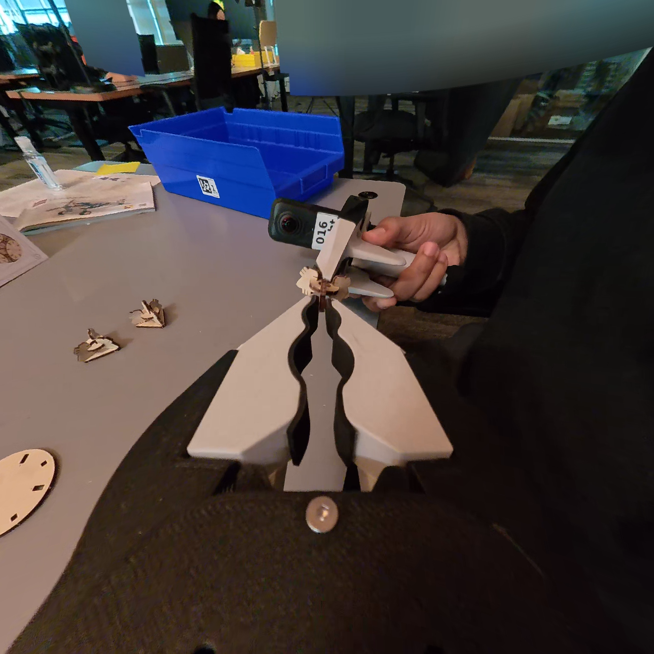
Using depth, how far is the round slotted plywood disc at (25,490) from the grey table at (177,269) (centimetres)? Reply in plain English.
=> The distance from the round slotted plywood disc at (25,490) to the grey table at (177,269) is 24.7 centimeters.
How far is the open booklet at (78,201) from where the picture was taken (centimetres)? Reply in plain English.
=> From where the picture was taken, the open booklet at (78,201) is about 48.2 centimeters away.
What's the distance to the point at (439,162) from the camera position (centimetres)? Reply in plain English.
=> The point at (439,162) is at a depth of 172.7 centimeters.
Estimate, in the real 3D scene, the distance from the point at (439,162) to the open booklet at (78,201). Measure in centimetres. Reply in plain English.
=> The straight-line distance between the point at (439,162) and the open booklet at (78,201) is 187.5 centimeters.
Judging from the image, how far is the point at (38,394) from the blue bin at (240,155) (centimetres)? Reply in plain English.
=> The real-world distance between the point at (38,394) and the blue bin at (240,155) is approximately 34.2 centimeters.
